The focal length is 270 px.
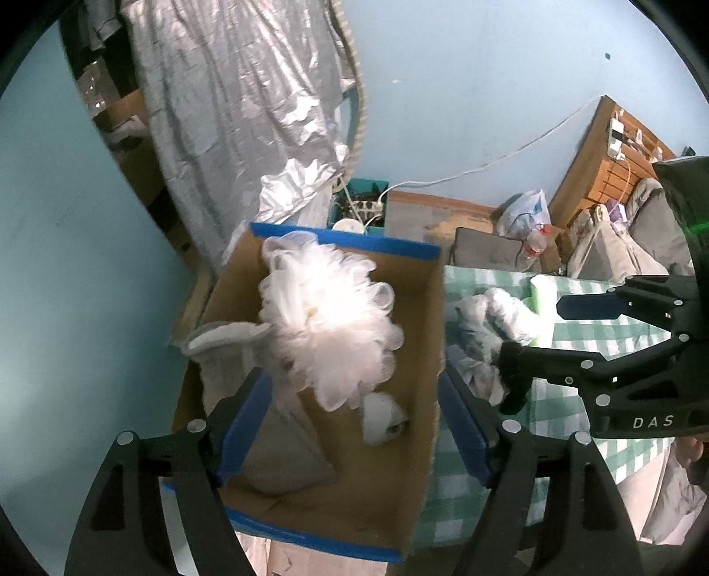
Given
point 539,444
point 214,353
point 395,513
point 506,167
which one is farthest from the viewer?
point 506,167

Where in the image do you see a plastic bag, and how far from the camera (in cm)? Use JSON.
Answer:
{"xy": [527, 213], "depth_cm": 108.8}

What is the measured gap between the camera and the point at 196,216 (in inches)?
10.85

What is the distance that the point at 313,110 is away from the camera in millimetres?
388

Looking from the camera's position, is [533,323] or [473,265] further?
[473,265]

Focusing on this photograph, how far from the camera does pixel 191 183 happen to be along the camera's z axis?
267 millimetres

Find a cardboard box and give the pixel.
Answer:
(426,355)

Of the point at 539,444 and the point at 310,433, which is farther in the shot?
the point at 310,433

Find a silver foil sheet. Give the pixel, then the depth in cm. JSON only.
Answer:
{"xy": [248, 111], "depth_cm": 31.4}

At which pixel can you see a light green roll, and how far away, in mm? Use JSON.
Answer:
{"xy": [543, 301], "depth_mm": 332}

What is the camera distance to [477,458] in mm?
68

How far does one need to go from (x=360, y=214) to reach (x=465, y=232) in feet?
1.70

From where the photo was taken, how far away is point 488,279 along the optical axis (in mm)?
377

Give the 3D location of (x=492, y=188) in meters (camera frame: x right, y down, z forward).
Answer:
(0.741, -0.574, 1.220)

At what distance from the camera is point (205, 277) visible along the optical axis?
0.35m

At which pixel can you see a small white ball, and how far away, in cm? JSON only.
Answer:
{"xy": [381, 419], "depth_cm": 24.6}

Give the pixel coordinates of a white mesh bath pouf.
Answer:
(328, 328)

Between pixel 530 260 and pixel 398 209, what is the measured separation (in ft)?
2.44

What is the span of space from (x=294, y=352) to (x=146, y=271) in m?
0.20

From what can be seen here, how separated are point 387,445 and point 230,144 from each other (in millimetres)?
434

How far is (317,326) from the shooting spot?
0.24 m

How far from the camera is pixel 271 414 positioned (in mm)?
233

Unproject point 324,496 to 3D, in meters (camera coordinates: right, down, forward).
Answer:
(-0.032, 0.226, 0.245)
